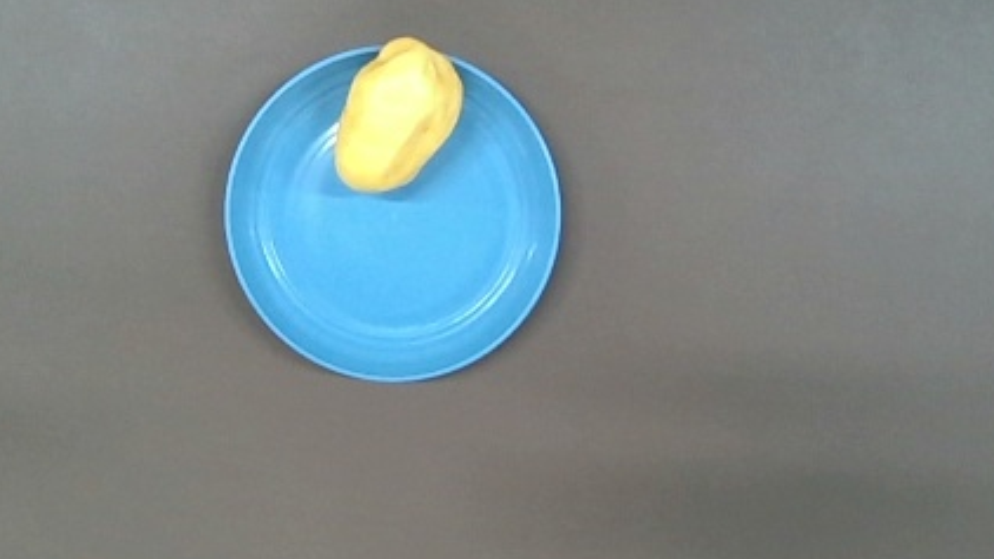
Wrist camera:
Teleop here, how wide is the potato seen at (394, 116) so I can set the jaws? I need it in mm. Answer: My estimate is 60 millimeters.
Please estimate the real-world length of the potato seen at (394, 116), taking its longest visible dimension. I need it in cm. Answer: 8.8 centimeters.
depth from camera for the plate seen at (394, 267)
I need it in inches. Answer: 22.1 inches.
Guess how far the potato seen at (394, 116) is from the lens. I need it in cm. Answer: Roughly 49.6 centimeters.
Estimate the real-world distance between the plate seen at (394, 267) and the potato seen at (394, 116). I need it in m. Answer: I get 0.104 meters.
